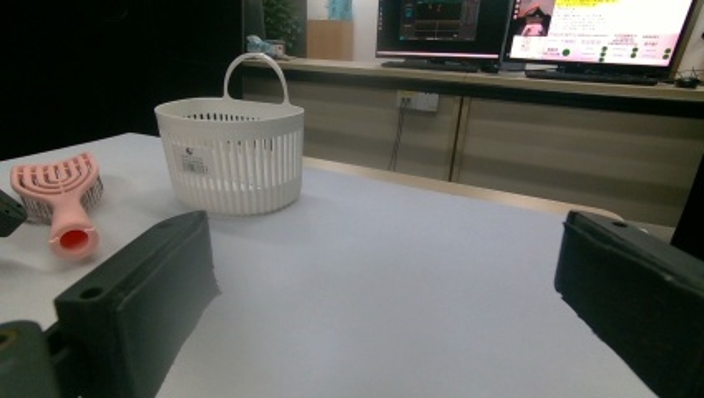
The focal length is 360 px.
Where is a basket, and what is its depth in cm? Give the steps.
Position in the image: (228, 153)
Edge pixels: (165, 153), (303, 122)
Apparent size = sqrt((303 - 165)**2 + (153 - 122)**2) = 141 px
True size ~ 14.3 cm
Depth = focal length * true size / apparent size = 360 * 14.3 / 141 = 36.5 cm
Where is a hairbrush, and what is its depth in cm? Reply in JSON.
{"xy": [63, 199], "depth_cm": 33.8}
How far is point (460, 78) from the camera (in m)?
1.382
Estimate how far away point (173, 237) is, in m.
0.072
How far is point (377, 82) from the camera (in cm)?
152.3
